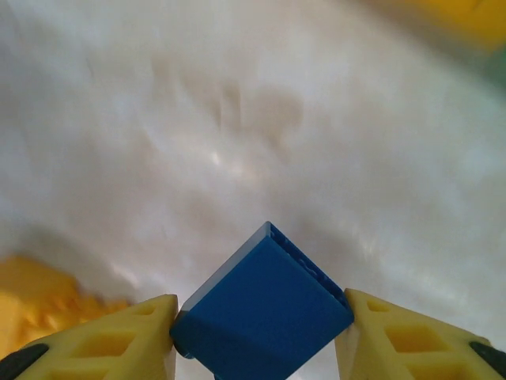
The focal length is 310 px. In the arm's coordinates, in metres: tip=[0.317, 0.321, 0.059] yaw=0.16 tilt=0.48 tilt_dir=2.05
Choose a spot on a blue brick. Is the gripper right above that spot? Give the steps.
Blue brick: pixel (265, 297)
Spot straight below the gripper: (255, 311)
Offset right in the picture ≈ 0.004 m
Offset up in the picture ≈ 0.008 m
Picture right, in the arm's axes = (cos(yaw), sin(yaw)) = (cos(0.16), sin(0.16)) = (0.987, 0.159)
Picture up, in the arm's axes = (-sin(yaw), cos(yaw)) = (-0.159, 0.987)
Move = offset right · picture right + offset up · picture up = 0.004 · (0.987, 0.159) + 0.008 · (-0.159, 0.987) = (0.003, 0.009) m
Target = tip + move = (0.317, 0.321) + (0.003, 0.009) = (0.320, 0.330) m
Length of the move = √(0.003² + 0.009²) = 0.009 m
Lined up (within 0.02 m)? 0.009 < 0.02, so yes
